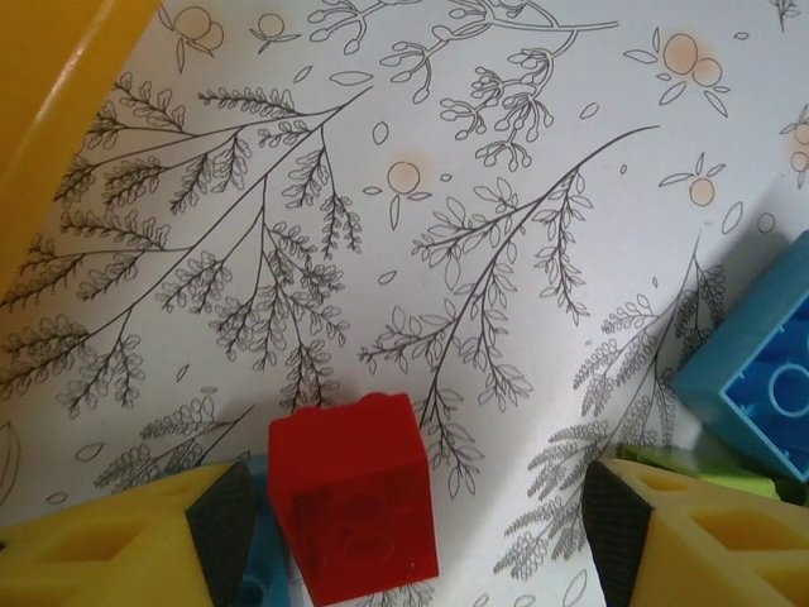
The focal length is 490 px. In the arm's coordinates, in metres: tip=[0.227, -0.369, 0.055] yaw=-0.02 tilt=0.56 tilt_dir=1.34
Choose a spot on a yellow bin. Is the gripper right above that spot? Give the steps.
Yellow bin: at (51, 101)
Spot straight below the gripper: (415, 479)
Error right in the picture ≈ -0.071 m
Error up in the picture ≈ 0.075 m
Picture right, in the arm's axes = (cos(yaw), sin(yaw)) = (cos(-0.02), sin(-0.02)) = (1.000, -0.020)
Picture up, in the arm's axes = (-sin(yaw), cos(yaw)) = (0.020, 1.000)
Move = error right × picture right + error up × picture up = -0.071 × (1.000, -0.020) + 0.075 × (0.020, 1.000) = (-0.069, 0.076) m
Goal = tip + move = (0.227, -0.369) + (-0.069, 0.076) = (0.158, -0.293) m
Distance to move = √((-0.069)² + 0.076²) = 0.103 m
Lined up (within 0.02 m)? 0.103 ≥ 0.02, so no
